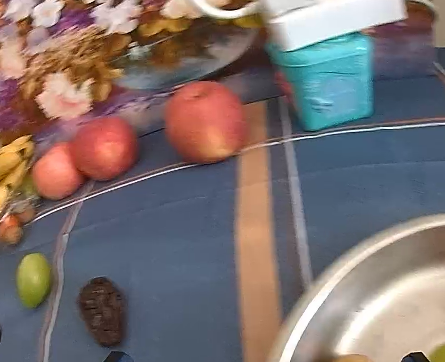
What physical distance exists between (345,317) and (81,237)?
0.263 m

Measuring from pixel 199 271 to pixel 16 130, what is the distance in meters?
0.368

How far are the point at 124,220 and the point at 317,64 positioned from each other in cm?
22.0

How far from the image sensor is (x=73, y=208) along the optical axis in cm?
35.2

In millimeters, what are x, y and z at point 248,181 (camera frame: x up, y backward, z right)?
(0, -271, 21)

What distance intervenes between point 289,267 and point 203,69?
24.6 cm

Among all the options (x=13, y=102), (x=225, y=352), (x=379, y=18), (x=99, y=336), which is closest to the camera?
(x=225, y=352)

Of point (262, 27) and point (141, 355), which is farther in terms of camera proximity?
point (262, 27)

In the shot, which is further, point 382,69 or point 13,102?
point 13,102

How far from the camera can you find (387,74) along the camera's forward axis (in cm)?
32.2

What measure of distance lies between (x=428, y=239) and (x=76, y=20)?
1.304 ft

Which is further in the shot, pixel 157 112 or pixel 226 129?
pixel 157 112

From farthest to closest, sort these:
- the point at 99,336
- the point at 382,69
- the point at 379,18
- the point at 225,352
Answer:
1. the point at 382,69
2. the point at 379,18
3. the point at 99,336
4. the point at 225,352

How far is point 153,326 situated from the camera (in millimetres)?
212

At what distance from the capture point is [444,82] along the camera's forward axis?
0.976 feet

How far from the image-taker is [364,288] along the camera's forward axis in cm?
16.5

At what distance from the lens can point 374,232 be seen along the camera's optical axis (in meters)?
0.194

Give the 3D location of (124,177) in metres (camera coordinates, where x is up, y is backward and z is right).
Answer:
(0.007, -0.351, -0.108)

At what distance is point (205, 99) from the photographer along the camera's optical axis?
11.06 inches

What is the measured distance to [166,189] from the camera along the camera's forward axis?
1.004 feet

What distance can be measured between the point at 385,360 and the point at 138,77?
1.193ft

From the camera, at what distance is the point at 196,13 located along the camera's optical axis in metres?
0.312

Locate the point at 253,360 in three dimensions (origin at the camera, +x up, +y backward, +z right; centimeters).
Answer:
(-10.7, -17.1, 1.7)
